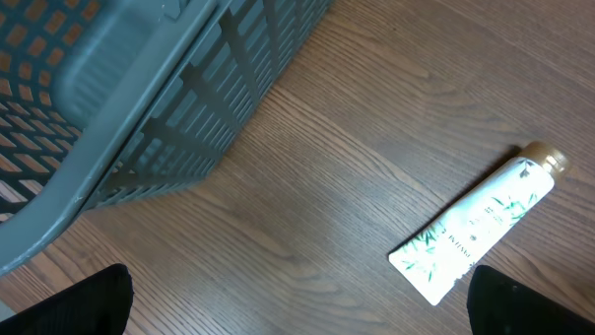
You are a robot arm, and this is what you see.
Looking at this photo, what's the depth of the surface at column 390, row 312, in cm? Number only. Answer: 37.7
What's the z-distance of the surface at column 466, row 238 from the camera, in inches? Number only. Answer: 13.9
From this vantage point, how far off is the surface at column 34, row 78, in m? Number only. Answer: 0.374
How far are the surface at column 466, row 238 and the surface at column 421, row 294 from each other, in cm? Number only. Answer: 8.5
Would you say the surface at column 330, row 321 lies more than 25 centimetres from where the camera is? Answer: yes
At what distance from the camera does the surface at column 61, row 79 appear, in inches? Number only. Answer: 15.8
